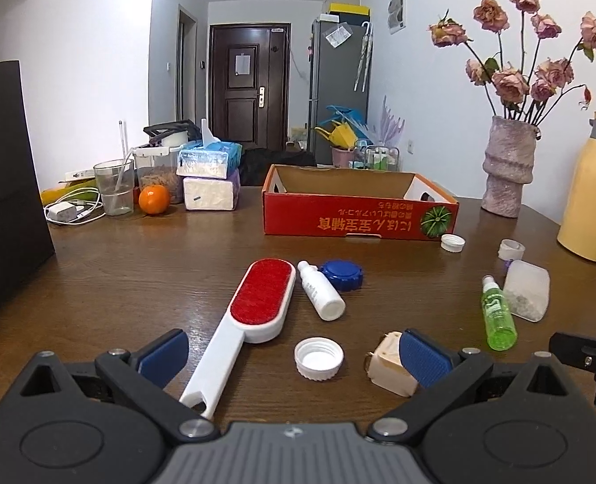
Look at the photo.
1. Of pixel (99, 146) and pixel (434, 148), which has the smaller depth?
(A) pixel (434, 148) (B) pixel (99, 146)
(A) pixel (434, 148)
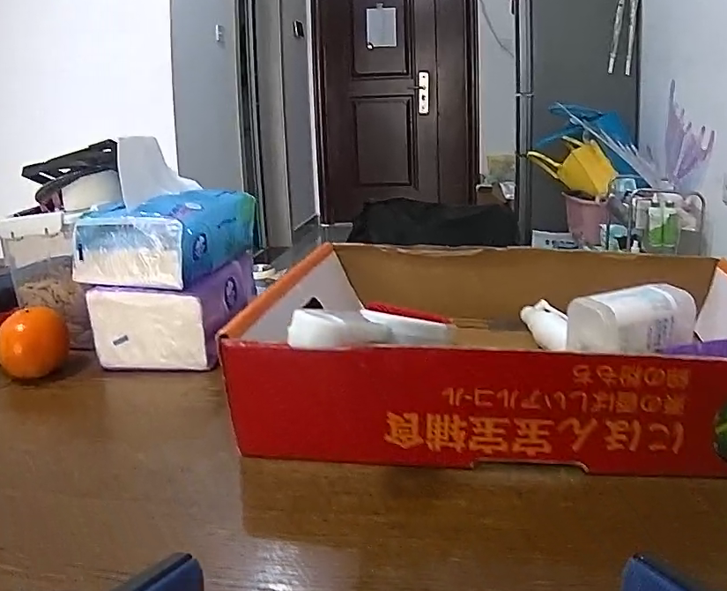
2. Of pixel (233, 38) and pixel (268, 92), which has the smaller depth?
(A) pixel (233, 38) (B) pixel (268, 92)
(A) pixel (233, 38)
